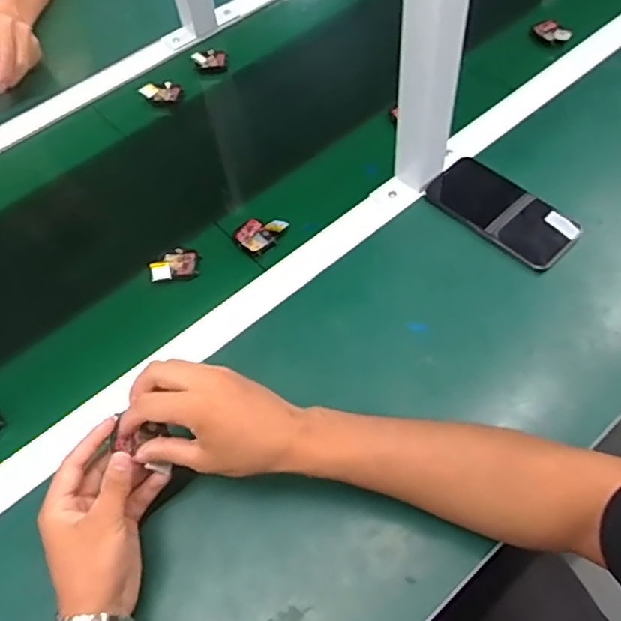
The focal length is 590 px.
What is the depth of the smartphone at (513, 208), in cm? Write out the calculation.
Edges: (441, 173), (566, 252)
Physical size across the line of sight ≈ 16.0 cm
Size in the image = √((566 - 441)² + (252 - 173)²) = 148 px
Distance = focal length × physical size / size in the image = 590 × 16.0 / 148 = 63.8 cm
